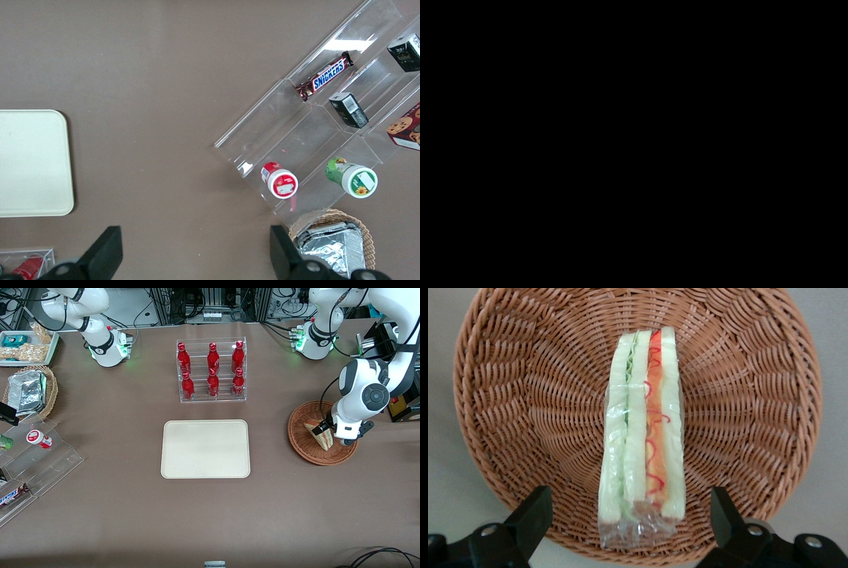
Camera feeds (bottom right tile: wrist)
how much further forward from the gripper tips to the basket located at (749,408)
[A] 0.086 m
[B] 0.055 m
[A] 0.086 m
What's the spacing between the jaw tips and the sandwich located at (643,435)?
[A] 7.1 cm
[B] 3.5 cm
[B] 3.5 cm
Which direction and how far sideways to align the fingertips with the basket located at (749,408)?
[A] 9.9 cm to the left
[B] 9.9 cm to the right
[B] 9.9 cm to the right
